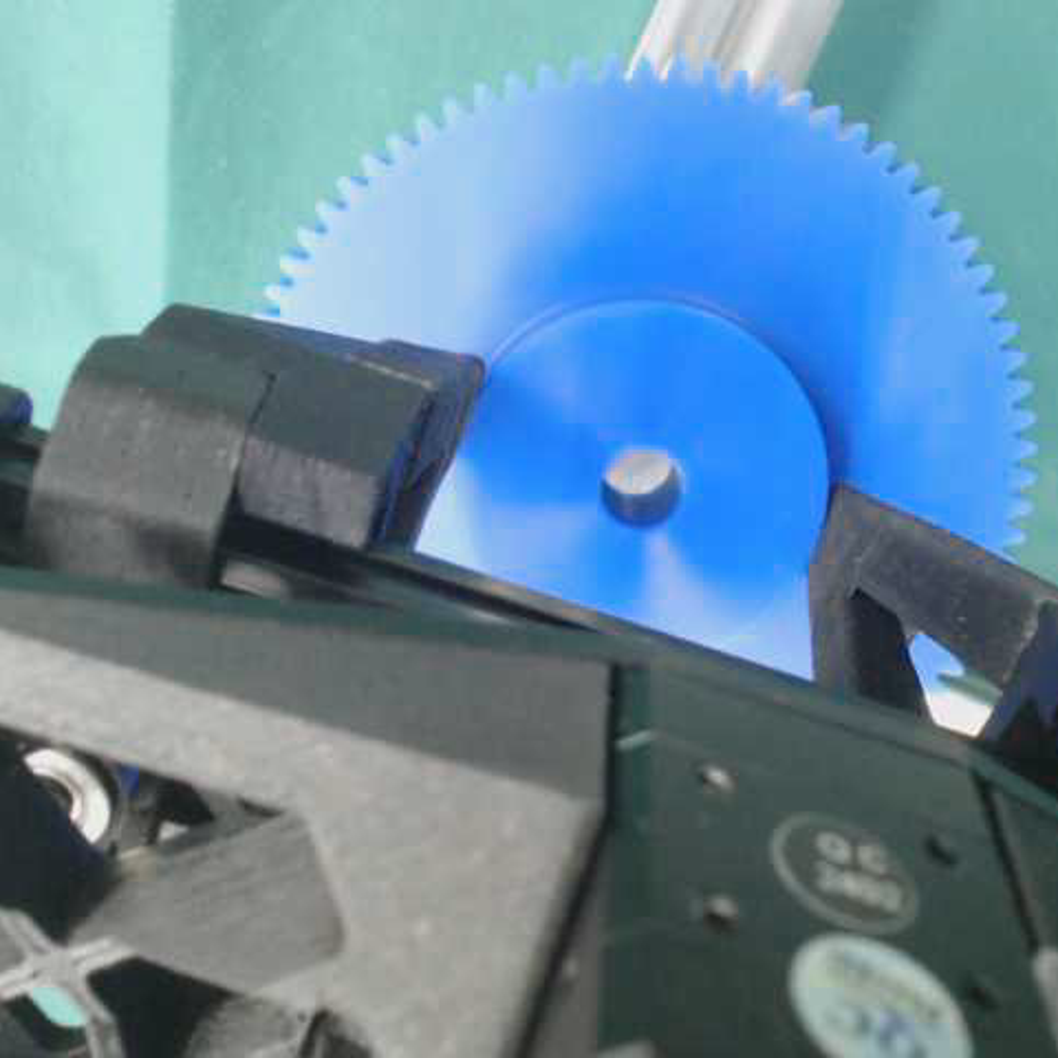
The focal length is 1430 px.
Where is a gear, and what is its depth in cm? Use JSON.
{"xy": [660, 270], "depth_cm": 17.3}
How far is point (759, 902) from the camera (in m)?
0.085
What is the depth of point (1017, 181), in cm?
29.6
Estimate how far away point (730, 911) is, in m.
0.084
